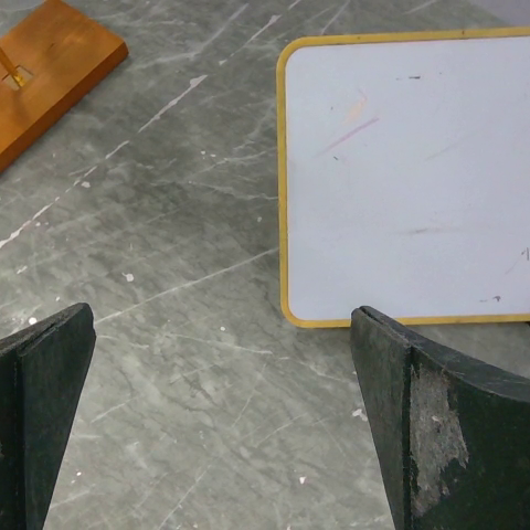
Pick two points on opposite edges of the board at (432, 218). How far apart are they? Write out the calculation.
Physical size ≈ 21.0 cm
Opposite edges: (429, 32), (434, 323)
Apparent size = √((434 − 429)² + (323 − 32)²) = 291 px
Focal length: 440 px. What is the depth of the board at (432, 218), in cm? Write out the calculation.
Distance = focal length × physical size ÷ apparent size = 440 × 21.0 ÷ 291 = 31.8 cm
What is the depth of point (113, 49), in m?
0.464
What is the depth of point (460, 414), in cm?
8.0
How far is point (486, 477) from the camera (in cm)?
7.2
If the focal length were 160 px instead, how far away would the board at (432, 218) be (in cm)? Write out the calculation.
Distance = focal length × physical size ÷ apparent size = 160 × 21.0 ÷ 291 = 11.5 cm
